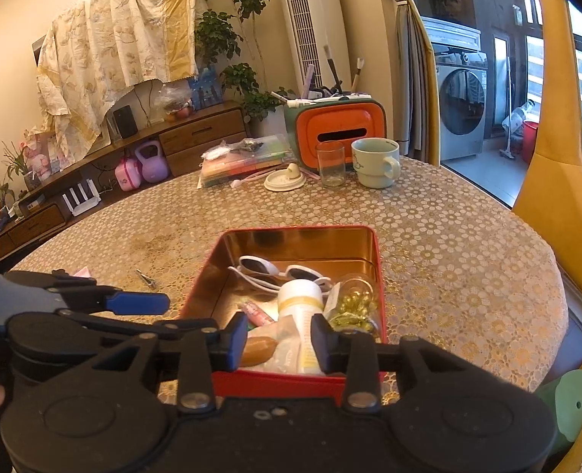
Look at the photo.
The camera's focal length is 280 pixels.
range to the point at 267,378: 7 in
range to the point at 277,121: 65 in
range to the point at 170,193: 25 in
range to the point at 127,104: 61 in
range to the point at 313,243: 13 in
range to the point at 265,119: 64 in
